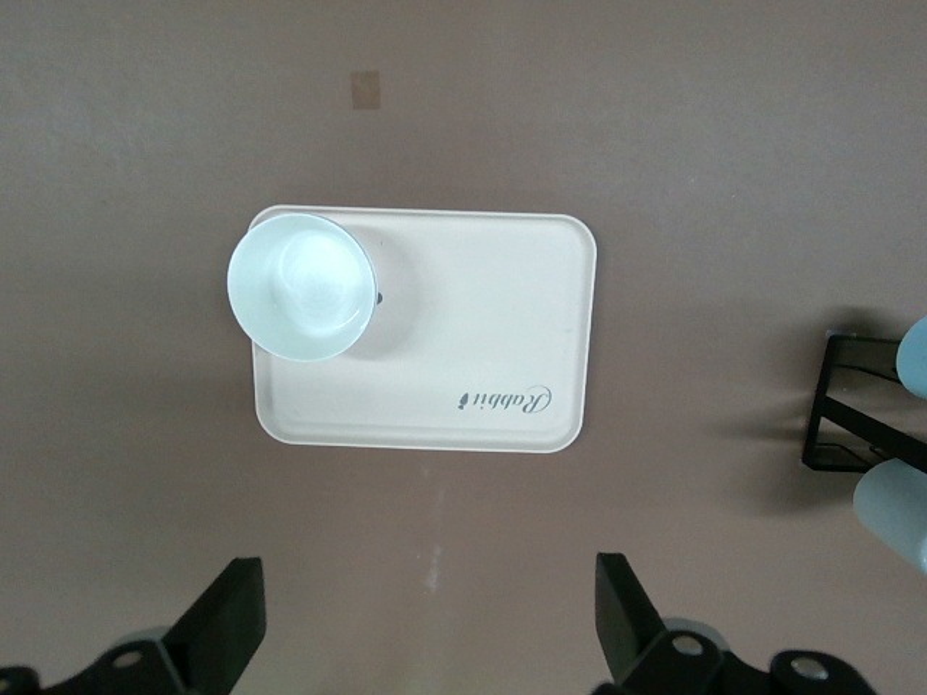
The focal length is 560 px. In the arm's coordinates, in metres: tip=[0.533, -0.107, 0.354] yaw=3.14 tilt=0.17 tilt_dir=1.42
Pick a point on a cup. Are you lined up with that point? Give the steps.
Cup: at (300, 275)
Spot straight below the gripper: (466, 322)
Gap right in the image ≈ -0.143 m
Gap up in the image ≈ 0.048 m
Image right, in the arm's axes = (cos(yaw), sin(yaw)) = (cos(3.14), sin(3.14)) = (-1.000, 0.002)
Image up, in the arm's axes = (-sin(yaw), cos(yaw)) = (-0.002, -1.000)
Move = gap right × image right + gap up × image up = -0.143 × (-1.000, 0.002) + 0.048 × (-0.002, -1.000) = (0.143, -0.048) m
New position = tip + move = (0.533, -0.107) + (0.143, -0.048) = (0.676, -0.155) m
Distance to move = √(0.143² + (-0.048)²) = 0.151 m
Lined up (within 0.02 m)? 0.151 ≥ 0.02, so no
